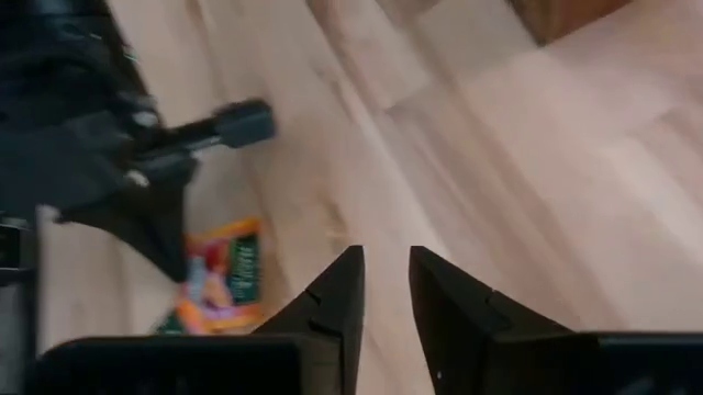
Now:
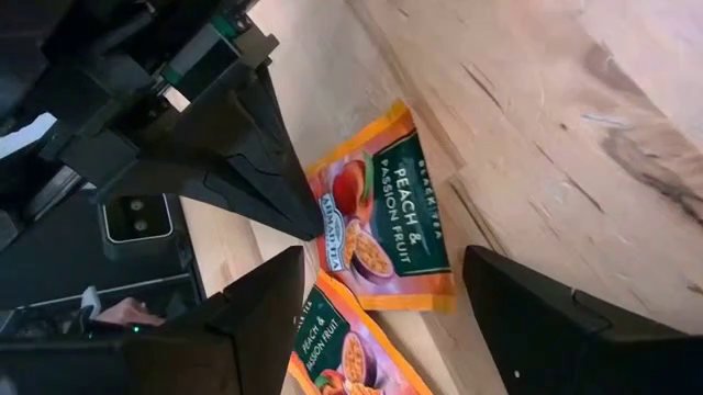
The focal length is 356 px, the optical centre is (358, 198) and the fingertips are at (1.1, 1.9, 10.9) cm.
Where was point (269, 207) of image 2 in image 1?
[159, 252]
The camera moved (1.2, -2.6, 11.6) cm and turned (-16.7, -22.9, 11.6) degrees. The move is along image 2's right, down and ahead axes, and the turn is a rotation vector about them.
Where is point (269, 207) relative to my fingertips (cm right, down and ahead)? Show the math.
Match in image 1: (159, 252)
Lens distortion: small
With the camera's turn undone = (159, 252) rotated by (16.7, 22.9, -11.6) degrees = (323, 167)
Parallax in x = 323 − 269 = 54 px
Pixels from centre = 323 − 358 = -35 px
Depth = (focal length × move right − pixels from centre × move ahead) ÷ parallax = (356 × 1.2 − (-35) × 11.6) ÷ 54 = (427.2 − (-406)) ÷ 54 = 833.2 ÷ 54 = 15.4 cm
Right of the camera = (x − centre x) × depth ÷ focal length = (269 − 358) × 15.4 ÷ 356 = -3.9 cm
Down from the camera = (y − centre y) × depth ÷ focal length = (207 − 198) × 15.4 ÷ 356 = 0.4 cm
From the fingertips = (right, down, depth) − fingertips = (-3.9, 0.4, 15.4) − (1.1, 1.9, 10.9) = (-5.0, -1.5, 4.5) cm
Between the fingers? no
